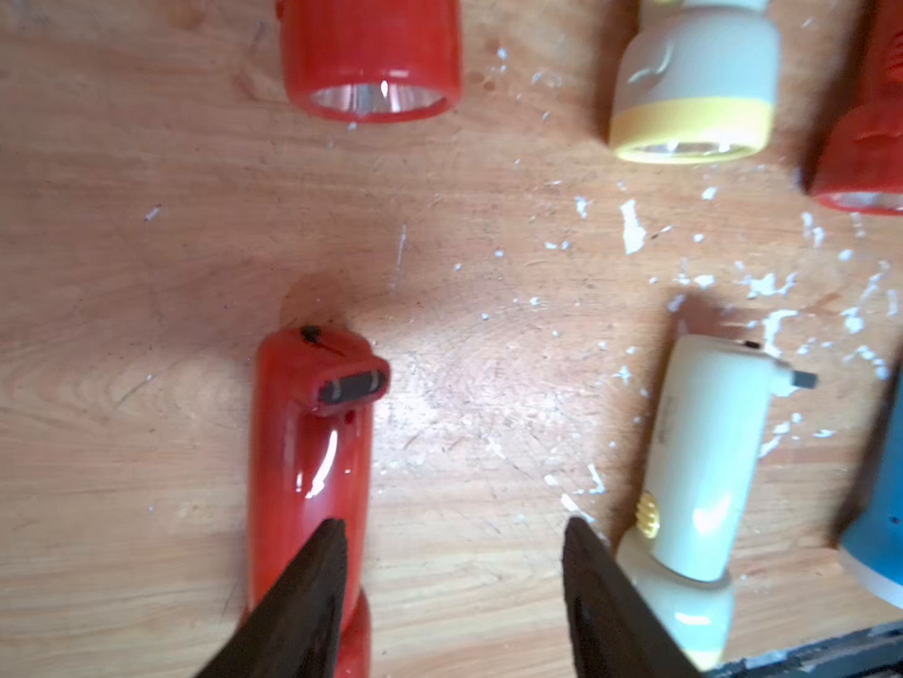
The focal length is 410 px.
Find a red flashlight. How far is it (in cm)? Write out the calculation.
Position in the image: (367, 4)
Edges: (281, 34), (460, 34)
Span in the image = 460 - 281 = 179 px
Physical span ≈ 4.3 cm
Distance = focal length × physical span / span in the image = 410 × 4.3 / 179 = 9.8 cm
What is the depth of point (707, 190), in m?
0.169
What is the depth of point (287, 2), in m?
0.094
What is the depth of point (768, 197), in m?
0.178
